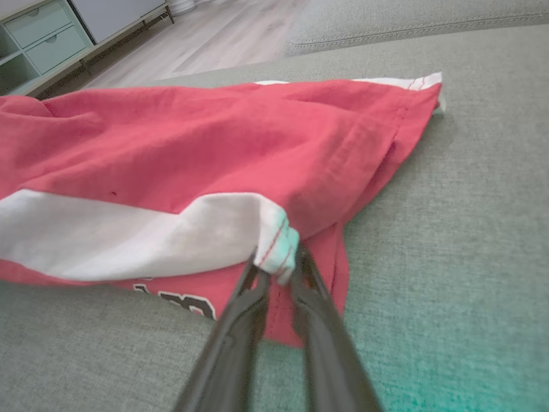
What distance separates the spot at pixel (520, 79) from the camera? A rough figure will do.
17 cm
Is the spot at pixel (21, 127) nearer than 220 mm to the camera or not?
Yes
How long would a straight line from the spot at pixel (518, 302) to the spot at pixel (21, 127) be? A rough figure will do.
23 cm
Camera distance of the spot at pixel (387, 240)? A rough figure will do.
11 cm
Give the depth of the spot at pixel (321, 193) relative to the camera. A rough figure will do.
10 cm
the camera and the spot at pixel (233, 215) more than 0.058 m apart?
Yes
